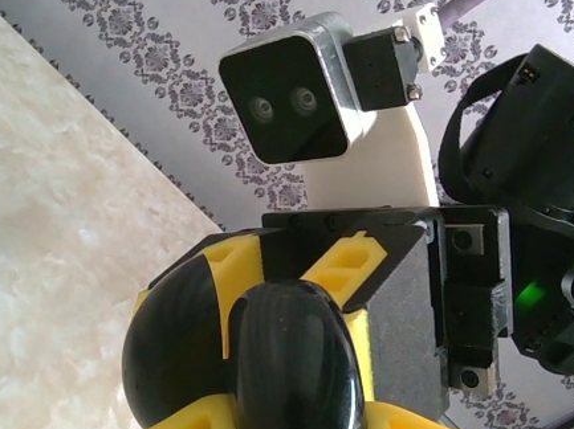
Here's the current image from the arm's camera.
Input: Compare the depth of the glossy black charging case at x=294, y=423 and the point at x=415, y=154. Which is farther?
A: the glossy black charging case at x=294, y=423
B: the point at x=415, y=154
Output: B
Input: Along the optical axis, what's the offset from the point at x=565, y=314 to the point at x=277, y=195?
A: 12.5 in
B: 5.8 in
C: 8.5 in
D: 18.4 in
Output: D
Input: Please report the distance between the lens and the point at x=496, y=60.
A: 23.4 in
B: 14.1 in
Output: A
